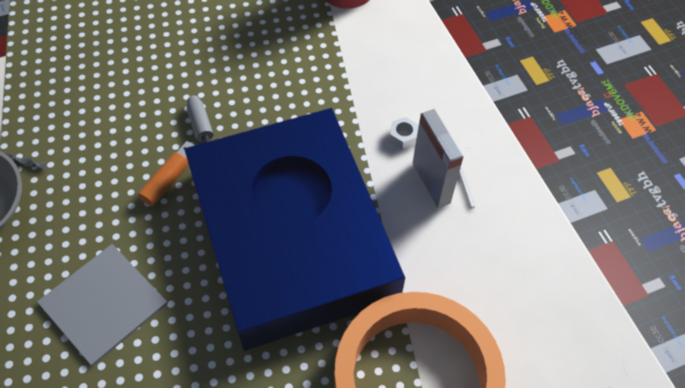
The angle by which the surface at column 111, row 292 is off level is 0°.
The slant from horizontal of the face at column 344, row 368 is 0°.
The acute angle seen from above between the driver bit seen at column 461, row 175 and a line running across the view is 78°.
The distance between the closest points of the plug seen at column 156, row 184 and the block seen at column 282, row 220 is 4 millimetres.
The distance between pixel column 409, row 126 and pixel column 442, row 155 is 74 millimetres.
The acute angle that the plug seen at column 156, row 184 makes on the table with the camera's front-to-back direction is 30°.
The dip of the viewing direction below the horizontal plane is 59°.
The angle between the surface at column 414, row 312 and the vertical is 0°.
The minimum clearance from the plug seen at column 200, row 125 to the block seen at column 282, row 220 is 13 millimetres.
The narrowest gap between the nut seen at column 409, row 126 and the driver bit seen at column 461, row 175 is 34 millimetres.
